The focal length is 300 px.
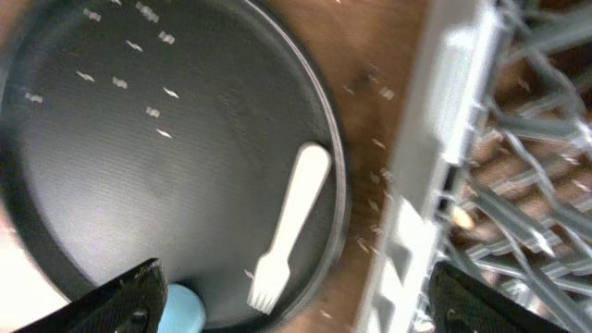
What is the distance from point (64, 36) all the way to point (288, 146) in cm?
23.4

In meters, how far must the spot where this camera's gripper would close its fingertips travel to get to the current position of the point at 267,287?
0.201

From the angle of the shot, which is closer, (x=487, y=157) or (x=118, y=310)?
(x=118, y=310)

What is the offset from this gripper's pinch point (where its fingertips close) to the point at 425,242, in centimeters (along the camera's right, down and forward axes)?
(6.6, 0.3, 5.5)

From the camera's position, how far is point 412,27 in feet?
0.722

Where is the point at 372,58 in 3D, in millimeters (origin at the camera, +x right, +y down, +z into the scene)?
(61, -83, 230)

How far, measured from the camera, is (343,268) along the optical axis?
0.269 meters

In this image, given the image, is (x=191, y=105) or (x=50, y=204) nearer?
(x=191, y=105)

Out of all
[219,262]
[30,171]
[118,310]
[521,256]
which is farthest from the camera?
[30,171]

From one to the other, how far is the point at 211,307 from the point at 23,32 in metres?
0.315

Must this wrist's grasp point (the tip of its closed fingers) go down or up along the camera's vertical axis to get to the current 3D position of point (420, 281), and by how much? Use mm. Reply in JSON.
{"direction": "down", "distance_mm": 25}

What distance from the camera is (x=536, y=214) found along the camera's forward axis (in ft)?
0.726

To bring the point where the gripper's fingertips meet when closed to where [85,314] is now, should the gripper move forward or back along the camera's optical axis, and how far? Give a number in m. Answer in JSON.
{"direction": "back", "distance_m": 0.034}

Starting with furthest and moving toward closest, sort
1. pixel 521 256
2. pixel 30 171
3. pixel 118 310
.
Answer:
pixel 30 171 → pixel 521 256 → pixel 118 310

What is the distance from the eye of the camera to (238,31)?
0.243m

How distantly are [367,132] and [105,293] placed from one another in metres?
0.209

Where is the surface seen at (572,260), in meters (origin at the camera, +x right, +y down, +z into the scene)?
(0.201, 0.068, 0.215)

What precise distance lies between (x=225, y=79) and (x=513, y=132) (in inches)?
8.39

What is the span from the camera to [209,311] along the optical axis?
30.5 cm

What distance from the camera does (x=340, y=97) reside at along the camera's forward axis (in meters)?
0.241

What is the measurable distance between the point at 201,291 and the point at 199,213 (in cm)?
8.5

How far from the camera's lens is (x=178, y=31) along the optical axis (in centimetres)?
25.4

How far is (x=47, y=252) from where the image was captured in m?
0.329

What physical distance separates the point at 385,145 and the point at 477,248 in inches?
4.15

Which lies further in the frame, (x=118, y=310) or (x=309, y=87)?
(x=309, y=87)

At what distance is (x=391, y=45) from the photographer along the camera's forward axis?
8.90 inches

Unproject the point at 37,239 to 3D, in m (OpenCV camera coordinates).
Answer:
(-0.281, 0.080, 0.327)
